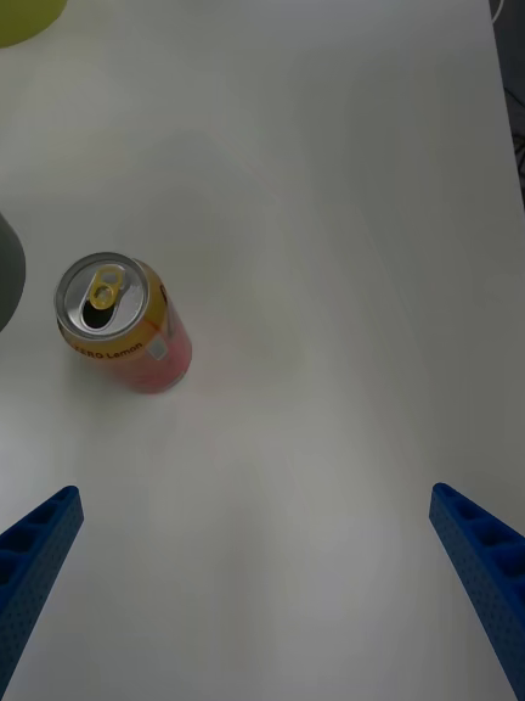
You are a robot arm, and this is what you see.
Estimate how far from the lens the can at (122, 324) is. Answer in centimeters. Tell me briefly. Estimated at 26.4 centimetres.
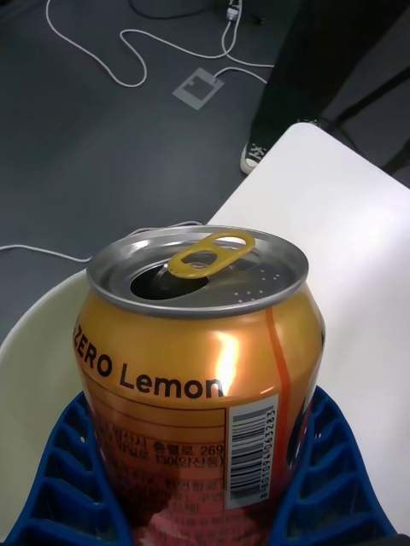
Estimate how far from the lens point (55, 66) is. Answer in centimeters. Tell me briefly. Estimated at 150.1 centimetres.
